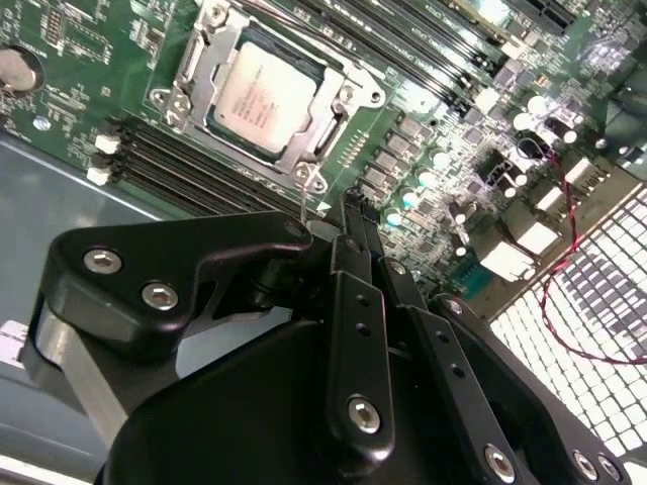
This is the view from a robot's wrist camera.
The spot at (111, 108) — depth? approx. 8.2 in
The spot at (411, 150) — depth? approx. 8.2 in
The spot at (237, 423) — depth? approx. 2.4 in
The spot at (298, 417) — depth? approx. 2.6 in
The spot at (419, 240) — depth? approx. 9.4 in
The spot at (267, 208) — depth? approx. 9.1 in
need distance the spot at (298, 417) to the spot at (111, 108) approx. 8.0 in
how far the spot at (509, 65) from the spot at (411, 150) approx. 2.3 in
